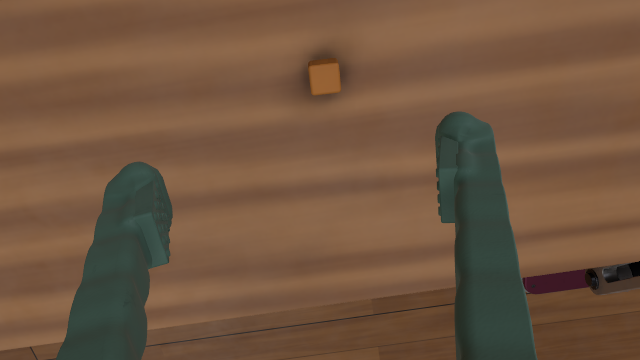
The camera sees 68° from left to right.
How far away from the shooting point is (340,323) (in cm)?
136.9

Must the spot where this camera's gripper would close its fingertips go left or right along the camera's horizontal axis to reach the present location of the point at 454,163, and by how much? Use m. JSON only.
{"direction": "right", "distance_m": 0.045}

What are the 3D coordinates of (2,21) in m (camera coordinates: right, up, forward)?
(-0.185, 0.092, 0.276)

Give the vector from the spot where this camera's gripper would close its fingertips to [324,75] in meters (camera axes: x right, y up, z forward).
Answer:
(0.010, 0.056, 0.102)

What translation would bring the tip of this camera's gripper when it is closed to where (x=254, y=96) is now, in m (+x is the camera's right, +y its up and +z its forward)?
(-0.034, 0.048, 0.124)

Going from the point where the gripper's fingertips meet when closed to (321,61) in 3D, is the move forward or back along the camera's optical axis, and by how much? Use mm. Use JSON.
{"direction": "forward", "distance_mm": 108}

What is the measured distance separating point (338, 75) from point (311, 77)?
16mm

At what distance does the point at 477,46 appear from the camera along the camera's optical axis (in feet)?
0.945

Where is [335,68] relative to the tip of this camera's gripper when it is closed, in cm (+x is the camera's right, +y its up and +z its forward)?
(1.6, 6.0, 10.0)

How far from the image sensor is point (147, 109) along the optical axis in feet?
0.983

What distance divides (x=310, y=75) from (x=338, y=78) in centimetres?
1.6

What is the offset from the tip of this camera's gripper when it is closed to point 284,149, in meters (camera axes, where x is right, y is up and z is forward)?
(-0.016, 0.016, 0.139)

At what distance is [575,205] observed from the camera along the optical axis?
0.335m

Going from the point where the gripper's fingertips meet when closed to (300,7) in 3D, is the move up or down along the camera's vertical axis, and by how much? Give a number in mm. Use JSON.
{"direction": "up", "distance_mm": 96}

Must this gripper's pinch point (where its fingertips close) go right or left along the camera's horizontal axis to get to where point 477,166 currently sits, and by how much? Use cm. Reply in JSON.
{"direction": "right", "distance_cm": 5.1}

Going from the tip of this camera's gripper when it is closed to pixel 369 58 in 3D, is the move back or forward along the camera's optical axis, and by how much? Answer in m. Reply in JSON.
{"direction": "forward", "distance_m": 0.116}

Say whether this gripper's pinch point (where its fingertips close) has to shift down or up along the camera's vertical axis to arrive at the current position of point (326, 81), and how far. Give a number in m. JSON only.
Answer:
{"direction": "up", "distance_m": 0.053}

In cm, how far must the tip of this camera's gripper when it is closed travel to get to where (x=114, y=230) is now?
6.7

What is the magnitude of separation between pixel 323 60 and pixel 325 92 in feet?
0.066

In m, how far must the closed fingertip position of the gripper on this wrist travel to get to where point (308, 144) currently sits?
0.140
